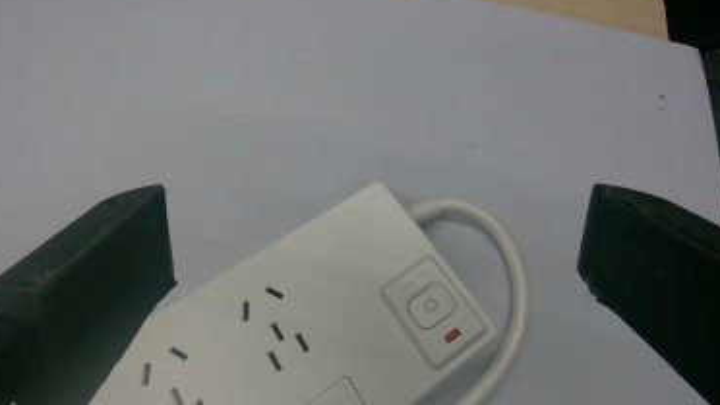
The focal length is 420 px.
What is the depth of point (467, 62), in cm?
26.6
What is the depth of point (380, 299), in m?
0.175
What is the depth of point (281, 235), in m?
0.214
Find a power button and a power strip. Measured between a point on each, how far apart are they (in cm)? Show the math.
Power button: at (430, 305), depth ≈ 17.2 cm
Power strip: at (341, 322), depth ≈ 17.1 cm
Difference in the image plane ≈ 3.7 cm
Depth difference = 17.2 − 17.1 = 0.1 cm
Total distance = √(difference in the image plane² + depth difference²) = √(3.7² + 0.1²) = 3.7 cm
